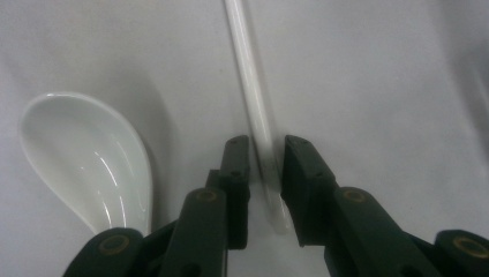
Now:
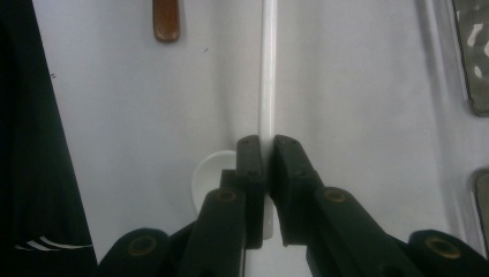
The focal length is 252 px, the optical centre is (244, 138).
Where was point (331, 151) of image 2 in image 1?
[253, 58]
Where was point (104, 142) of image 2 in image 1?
out of view
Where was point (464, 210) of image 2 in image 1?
out of view
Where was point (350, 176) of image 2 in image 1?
[294, 89]
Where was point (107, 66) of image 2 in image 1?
out of view
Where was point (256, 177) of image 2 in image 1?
on the gripper
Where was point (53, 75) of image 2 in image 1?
out of view
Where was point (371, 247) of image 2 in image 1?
on the gripper
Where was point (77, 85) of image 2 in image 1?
out of view
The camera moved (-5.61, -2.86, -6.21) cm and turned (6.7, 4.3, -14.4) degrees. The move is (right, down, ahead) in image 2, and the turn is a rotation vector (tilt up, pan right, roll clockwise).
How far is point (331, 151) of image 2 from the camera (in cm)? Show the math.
Same point in image 1: (253, 58)
Lens distortion: small
Corrected for the turn = (253, 58) rotated by (-6.7, -4.3, 14.4) degrees = (250, 92)
Parallax in x = 250 − 331 = -81 px
Pixels from centre = 250 − 244 = 6 px
Depth = (focal length × move right − pixels from centre × move ahead) ÷ parallax = (252 × (-5.61) − 6 × (-6.21)) ÷ (-81) = (-1413.72 − (-37.26)) ÷ (-81) = -1376.46 ÷ (-81) = 17.0 cm
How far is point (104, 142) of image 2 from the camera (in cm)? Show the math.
Same point in image 1: out of view, so can't triangulate
Depth ≈ 16.0 cm
